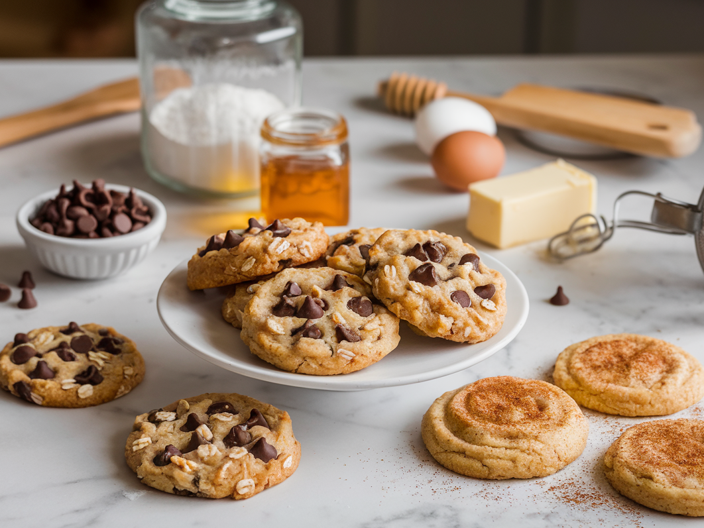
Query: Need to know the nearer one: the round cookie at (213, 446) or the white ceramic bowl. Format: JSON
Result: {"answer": "round cookie"}
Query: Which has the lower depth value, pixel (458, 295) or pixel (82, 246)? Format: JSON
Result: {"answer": "pixel (458, 295)"}
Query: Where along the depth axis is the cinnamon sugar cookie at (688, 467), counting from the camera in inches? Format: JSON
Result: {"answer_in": 24.2}
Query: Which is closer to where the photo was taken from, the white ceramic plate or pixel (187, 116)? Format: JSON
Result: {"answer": "white ceramic plate"}
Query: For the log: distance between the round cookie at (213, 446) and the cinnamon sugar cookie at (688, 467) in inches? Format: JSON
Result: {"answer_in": 9.1}
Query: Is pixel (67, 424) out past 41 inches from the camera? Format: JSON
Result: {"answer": false}
